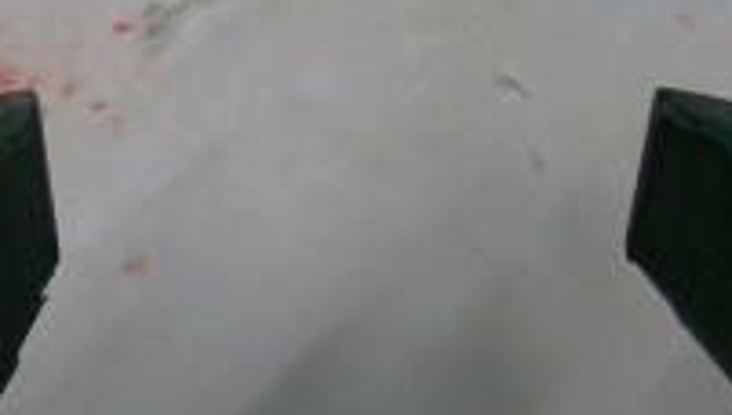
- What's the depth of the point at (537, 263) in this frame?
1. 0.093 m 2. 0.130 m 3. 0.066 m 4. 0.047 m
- 2.
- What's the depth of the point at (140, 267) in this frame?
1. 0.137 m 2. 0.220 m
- 1.
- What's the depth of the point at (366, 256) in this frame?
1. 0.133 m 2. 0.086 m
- 1.
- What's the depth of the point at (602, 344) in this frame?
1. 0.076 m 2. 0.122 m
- 2.
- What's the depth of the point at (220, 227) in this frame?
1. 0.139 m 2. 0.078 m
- 1.
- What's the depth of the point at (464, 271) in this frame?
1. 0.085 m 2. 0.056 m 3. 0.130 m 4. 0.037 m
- 3.
